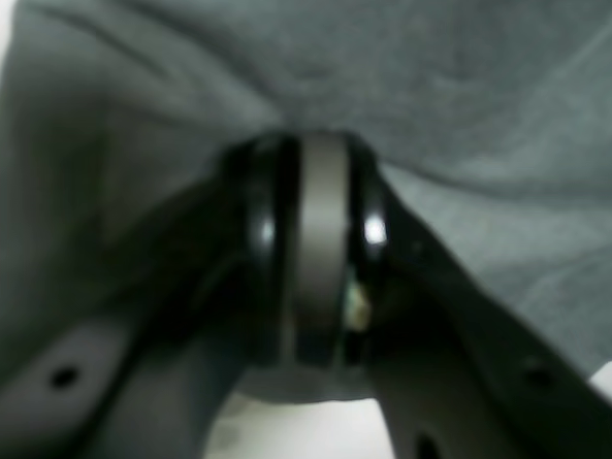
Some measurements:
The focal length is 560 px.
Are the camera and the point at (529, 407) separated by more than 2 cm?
Yes.
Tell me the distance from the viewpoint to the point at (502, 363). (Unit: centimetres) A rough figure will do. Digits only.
7
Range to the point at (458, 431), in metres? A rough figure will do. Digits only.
0.07
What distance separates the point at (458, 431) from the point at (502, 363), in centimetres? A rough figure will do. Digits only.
1
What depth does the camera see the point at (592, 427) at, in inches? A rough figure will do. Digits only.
2
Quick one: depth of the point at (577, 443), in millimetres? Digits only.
56
